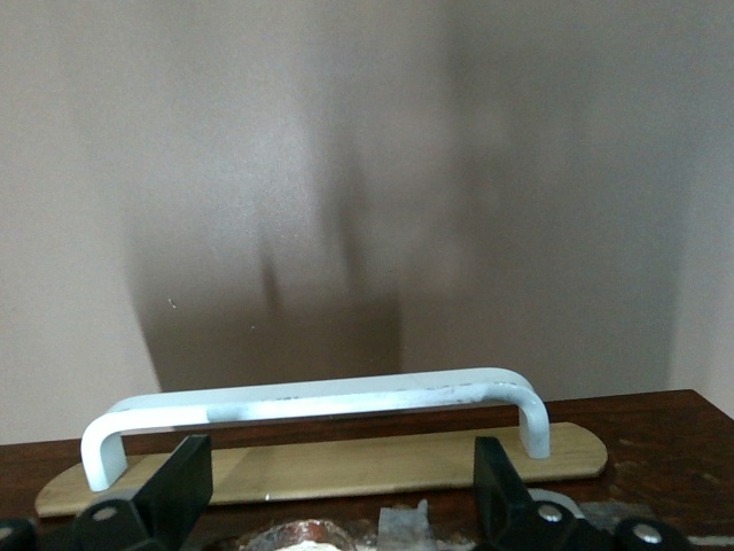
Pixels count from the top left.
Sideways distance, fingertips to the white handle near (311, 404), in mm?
10 mm to the left.
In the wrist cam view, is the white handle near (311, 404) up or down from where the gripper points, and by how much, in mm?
22 mm up.
